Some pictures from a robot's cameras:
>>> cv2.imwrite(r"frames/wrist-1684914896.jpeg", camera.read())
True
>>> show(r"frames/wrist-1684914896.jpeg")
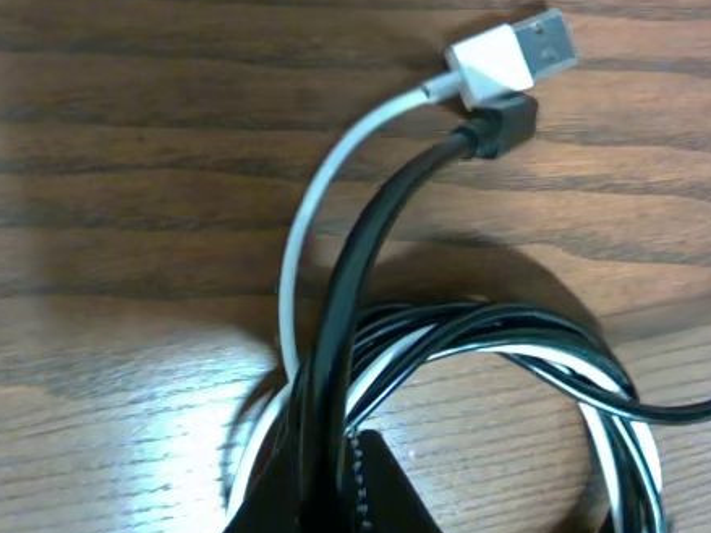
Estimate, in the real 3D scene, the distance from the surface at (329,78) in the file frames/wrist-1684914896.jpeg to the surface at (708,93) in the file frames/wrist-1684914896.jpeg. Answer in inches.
3.9
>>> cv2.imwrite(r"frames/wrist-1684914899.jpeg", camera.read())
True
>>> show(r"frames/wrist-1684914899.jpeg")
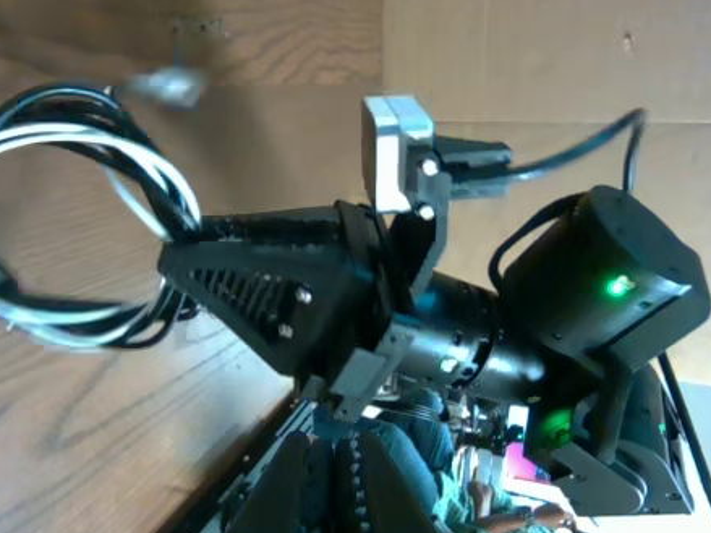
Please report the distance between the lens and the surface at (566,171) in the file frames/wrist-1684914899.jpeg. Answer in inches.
33.3
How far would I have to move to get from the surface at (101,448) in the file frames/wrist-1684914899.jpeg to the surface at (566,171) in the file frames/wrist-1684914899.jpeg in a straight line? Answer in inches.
29.7
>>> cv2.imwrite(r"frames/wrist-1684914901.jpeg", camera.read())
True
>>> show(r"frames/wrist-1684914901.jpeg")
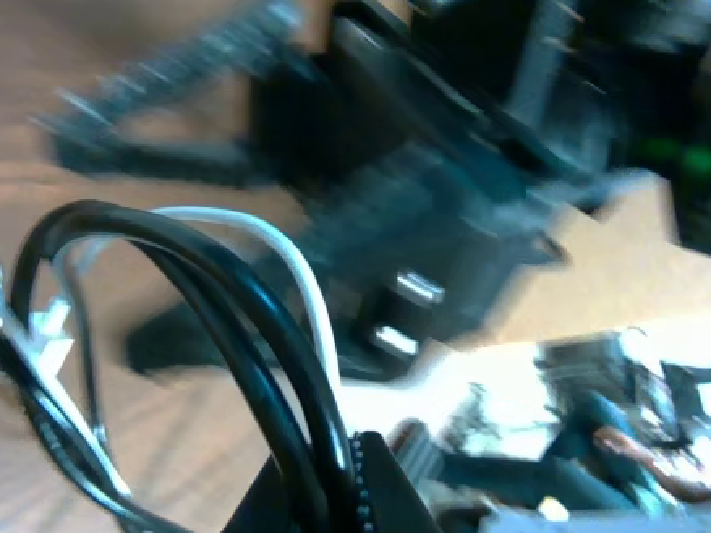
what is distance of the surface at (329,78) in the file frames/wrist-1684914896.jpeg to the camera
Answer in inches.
4.4
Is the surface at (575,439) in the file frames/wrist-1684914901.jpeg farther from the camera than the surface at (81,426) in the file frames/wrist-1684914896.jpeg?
yep
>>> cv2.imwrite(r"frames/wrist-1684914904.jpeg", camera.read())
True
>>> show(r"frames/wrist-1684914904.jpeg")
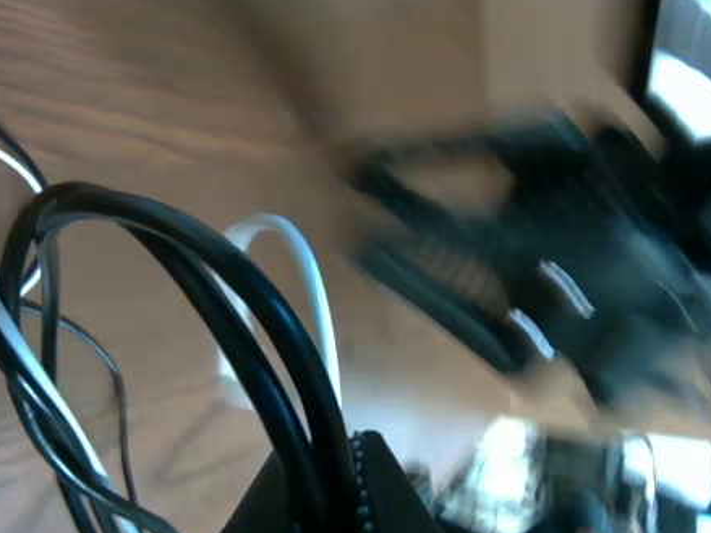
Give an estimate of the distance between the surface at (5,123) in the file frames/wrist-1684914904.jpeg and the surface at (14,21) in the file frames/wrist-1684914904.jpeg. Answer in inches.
2.4
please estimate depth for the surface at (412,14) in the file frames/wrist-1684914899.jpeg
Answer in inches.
33.7
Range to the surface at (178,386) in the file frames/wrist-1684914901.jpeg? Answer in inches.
16.1
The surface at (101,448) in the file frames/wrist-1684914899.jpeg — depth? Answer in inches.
15.1
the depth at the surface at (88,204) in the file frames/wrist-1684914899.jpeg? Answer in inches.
13.7
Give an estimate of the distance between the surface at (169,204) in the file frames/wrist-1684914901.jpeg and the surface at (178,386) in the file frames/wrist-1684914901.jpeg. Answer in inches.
5.9
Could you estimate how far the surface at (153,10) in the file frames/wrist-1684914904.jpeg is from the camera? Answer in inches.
14.6
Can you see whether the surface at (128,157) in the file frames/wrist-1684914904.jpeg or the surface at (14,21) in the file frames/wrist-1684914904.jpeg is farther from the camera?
surface at (128,157) in the file frames/wrist-1684914904.jpeg
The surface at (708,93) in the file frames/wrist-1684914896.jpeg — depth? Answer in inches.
5.4
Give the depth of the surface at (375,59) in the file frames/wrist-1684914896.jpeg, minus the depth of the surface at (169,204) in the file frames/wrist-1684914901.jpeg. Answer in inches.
-12.8
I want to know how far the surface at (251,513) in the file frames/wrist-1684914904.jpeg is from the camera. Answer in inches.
2.5
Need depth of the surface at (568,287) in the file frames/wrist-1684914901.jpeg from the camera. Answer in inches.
35.2
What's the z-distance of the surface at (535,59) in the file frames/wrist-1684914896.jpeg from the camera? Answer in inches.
4.6
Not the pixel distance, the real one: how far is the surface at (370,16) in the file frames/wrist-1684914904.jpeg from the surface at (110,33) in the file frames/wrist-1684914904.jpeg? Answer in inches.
13.7
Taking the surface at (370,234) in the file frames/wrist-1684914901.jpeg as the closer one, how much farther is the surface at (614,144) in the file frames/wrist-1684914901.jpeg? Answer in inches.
2.5
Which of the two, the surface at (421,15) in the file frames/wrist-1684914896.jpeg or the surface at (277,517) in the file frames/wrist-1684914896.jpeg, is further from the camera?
surface at (421,15) in the file frames/wrist-1684914896.jpeg
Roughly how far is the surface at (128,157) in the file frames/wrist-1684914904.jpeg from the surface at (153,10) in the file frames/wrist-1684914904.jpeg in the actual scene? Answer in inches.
4.4
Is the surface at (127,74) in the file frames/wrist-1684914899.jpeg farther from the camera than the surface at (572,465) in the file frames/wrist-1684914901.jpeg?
nope
